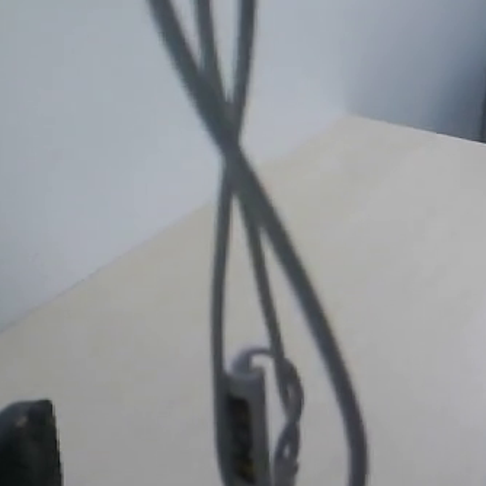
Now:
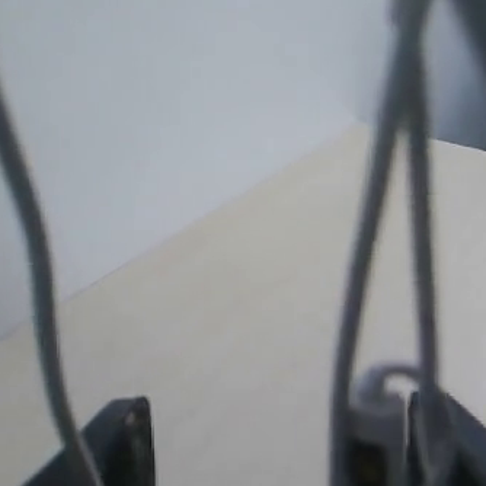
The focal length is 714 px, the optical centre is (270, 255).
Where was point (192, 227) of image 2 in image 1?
[186, 219]
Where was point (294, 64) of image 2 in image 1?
[282, 58]
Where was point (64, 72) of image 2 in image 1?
[57, 71]
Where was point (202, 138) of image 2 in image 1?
[194, 133]
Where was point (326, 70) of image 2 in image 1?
[314, 63]
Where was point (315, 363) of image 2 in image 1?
[304, 347]
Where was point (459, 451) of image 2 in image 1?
on the gripper
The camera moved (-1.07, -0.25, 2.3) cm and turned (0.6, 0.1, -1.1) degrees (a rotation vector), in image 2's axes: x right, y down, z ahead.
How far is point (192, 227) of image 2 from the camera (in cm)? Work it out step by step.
Same point in image 1: (186, 219)
Lens distortion: small
Corrected for the turn = (186, 219) rotated by (-0.6, -0.1, 1.1) degrees = (185, 225)
Parallax in x = 185 − 192 = -7 px, too small to triangulate
Depth ≈ 81.6 cm
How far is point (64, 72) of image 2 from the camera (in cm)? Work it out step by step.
Same point in image 1: (57, 71)
Lens distortion: small
Corrected for the turn = (57, 71) rotated by (-0.6, -0.1, 1.1) degrees = (60, 75)
Parallax in x = 60 − 64 = -4 px, too small to triangulate
Depth ≈ 61.0 cm
